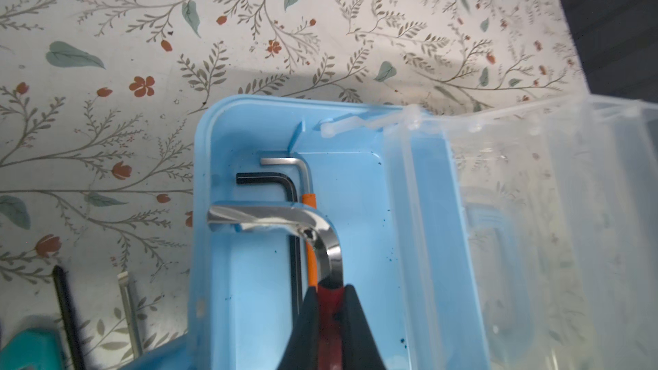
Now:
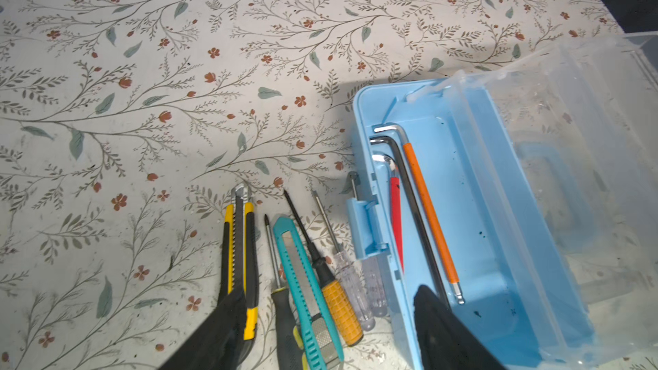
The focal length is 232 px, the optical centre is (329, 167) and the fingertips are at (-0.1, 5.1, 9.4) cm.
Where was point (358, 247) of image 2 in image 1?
out of view
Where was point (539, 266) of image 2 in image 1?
out of view
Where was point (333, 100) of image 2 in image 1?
[210, 96]
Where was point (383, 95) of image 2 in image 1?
[280, 115]
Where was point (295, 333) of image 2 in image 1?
out of view
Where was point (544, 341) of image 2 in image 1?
out of view
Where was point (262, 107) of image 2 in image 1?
[51, 83]
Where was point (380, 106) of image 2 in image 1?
[276, 129]
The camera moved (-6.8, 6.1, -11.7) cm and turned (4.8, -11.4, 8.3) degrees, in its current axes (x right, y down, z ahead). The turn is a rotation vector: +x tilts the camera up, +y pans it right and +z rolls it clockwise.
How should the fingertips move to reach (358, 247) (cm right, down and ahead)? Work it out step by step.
In image 1: out of view, so can't triangulate
Estimated depth: about 19.4 cm
Right of the camera: about 2.5 cm
Down from the camera: about 6.3 cm
From the fingertips = (right, down, depth) - fingertips = (2.5, 6.3, 19.4) - (-0.1, 5.1, 9.4) = (2.6, 1.2, 10.0) cm
Between the fingers? no
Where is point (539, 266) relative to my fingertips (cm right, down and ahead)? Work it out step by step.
In image 1: out of view, so can't triangulate
Estimated depth: about 22.0 cm
Right of the camera: about 20.0 cm
Down from the camera: about 8.8 cm
From the fingertips = (right, down, depth) - fingertips = (20.0, 8.8, 22.0) - (-0.1, 5.1, 9.4) = (20.1, 3.7, 12.6) cm
Between the fingers? no
